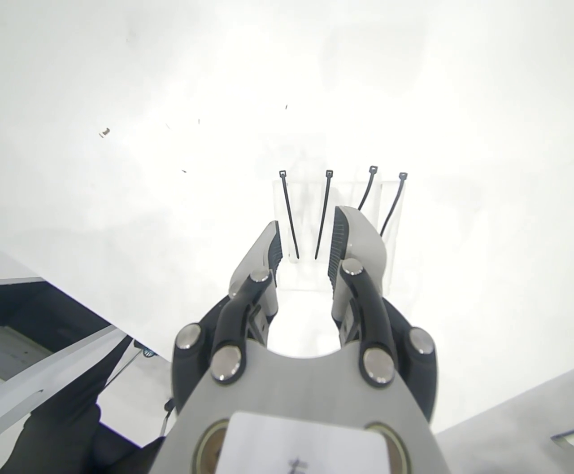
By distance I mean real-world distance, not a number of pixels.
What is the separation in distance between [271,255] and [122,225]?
8.06 inches

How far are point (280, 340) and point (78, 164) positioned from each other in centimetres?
28.1

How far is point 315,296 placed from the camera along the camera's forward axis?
221 mm

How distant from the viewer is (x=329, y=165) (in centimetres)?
18.0

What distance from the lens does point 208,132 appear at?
0.18 m

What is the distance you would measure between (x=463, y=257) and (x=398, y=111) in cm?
15.1

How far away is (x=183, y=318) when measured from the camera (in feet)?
0.80

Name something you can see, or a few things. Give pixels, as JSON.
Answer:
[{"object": "clear holder", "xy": [301, 274]}]

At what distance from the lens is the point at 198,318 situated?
24.3 cm

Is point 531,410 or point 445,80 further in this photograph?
point 531,410

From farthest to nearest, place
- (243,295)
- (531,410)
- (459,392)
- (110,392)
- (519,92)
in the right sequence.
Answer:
(110,392) → (531,410) → (459,392) → (519,92) → (243,295)

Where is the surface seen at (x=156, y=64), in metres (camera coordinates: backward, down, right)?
(-0.165, -0.129, -0.122)

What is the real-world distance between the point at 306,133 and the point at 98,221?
9.30 inches

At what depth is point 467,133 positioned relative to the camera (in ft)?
0.54

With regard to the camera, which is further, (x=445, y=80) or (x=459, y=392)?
(x=459, y=392)

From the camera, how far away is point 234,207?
198 mm

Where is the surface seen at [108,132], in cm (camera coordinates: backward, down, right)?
(-18.4, -8.1, -17.9)

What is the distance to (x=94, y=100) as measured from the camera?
0.577 feet
